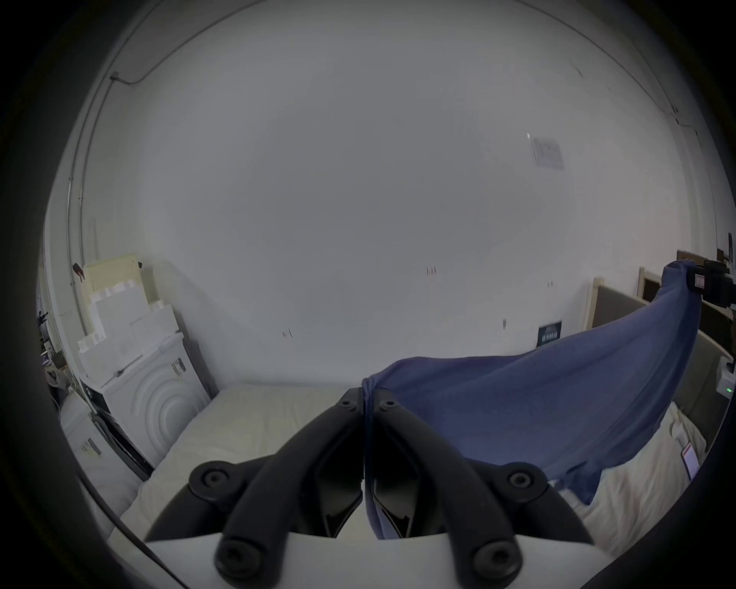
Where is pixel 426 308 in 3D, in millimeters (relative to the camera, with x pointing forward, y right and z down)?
(860, 236, 56)

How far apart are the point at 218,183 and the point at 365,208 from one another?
0.70 meters

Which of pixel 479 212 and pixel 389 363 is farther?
pixel 389 363

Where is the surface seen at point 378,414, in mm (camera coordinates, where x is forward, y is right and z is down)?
(82, 4, 50)

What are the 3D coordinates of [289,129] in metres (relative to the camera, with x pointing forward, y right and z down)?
(0.690, -0.329, -0.684)

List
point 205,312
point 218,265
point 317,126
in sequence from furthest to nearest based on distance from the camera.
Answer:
point 205,312 > point 218,265 > point 317,126

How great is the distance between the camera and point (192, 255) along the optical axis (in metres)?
0.85

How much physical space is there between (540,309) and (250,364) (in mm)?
1478

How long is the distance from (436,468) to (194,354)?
148.5cm

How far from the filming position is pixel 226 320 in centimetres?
93.5

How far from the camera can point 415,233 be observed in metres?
0.79

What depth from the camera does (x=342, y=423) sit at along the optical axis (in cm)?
7.4

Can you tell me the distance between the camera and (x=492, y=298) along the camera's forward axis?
2.735 ft

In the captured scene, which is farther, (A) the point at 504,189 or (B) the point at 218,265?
(B) the point at 218,265

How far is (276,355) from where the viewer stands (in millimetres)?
962

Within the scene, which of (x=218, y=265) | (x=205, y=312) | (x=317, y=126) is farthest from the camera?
(x=205, y=312)

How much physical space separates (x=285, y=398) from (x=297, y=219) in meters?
0.77

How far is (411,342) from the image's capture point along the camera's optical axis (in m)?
0.90

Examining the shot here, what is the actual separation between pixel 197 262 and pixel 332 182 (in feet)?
2.52

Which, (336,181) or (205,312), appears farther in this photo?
(205,312)

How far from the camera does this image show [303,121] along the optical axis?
0.68 m

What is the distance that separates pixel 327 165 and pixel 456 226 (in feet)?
1.80

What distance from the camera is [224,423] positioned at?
0.68 m
